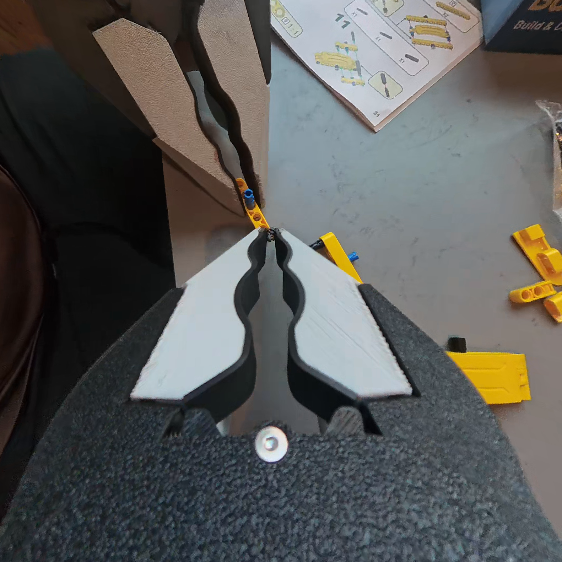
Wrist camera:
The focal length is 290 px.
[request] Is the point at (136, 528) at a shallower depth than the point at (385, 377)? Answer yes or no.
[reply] yes
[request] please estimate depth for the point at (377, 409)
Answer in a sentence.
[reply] The point at (377, 409) sits about 64 mm away.
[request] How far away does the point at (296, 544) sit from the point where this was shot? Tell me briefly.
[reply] About 44 mm.
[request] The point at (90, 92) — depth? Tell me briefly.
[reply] Depth: 286 mm.
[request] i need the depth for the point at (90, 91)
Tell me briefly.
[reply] Around 287 mm.
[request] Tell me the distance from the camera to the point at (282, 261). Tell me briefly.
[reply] About 130 mm from the camera.
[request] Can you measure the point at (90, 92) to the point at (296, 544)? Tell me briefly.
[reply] Approximately 399 mm.
